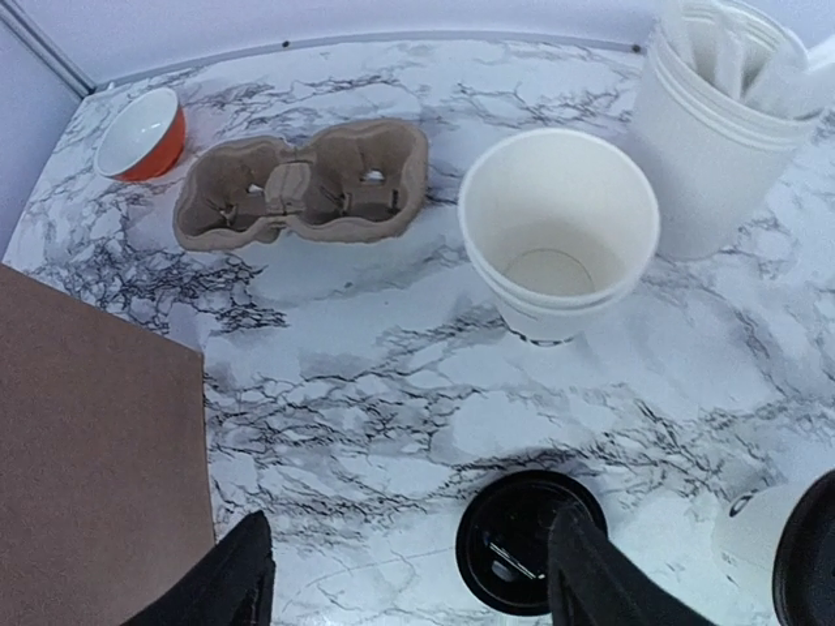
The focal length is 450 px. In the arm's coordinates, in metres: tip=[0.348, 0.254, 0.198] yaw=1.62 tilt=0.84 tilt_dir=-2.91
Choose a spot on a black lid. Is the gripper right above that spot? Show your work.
Black lid: at (505, 524)
Where the gripper would land: (471, 495)
Offset right in the picture: about 0.021 m
Offset up in the picture: about -0.019 m
Picture right, in the arm's axes = (cos(yaw), sin(yaw)) = (cos(1.62), sin(1.62)) = (-0.049, 0.999)
Picture up, in the arm's axes = (-sin(yaw), cos(yaw)) = (-0.999, -0.049)
Move = offset right * picture right + offset up * picture up = 0.021 * (-0.049, 0.999) + (-0.019) * (-0.999, -0.049) = (0.018, 0.022) m
Goal = tip + move = (0.348, 0.254) + (0.018, 0.022) = (0.366, 0.276) m
Distance to move = sqrt(0.018^2 + 0.022^2) = 0.028 m
Lined up (within 0.02 m)? 0.028 >= 0.02, so no
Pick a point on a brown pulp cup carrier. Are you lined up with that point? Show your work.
Brown pulp cup carrier: at (352, 188)
Where the gripper would land: (471, 495)
Offset right in the picture: about -0.081 m
Offset up in the picture: about 0.235 m
Picture right, in the arm's axes = (cos(yaw), sin(yaw)) = (cos(1.62), sin(1.62)) = (-0.049, 0.999)
Picture up, in the arm's axes = (-sin(yaw), cos(yaw)) = (-0.999, -0.049)
Move = offset right * picture right + offset up * picture up = -0.081 * (-0.049, 0.999) + 0.235 * (-0.999, -0.049) = (-0.231, -0.092) m
Goal = tip + move = (0.348, 0.254) + (-0.231, -0.092) = (0.117, 0.162) m
Distance to move = sqrt((-0.231)^2 + (-0.092)^2) = 0.249 m
Lined up (within 0.02 m)? 0.249 >= 0.02, so no
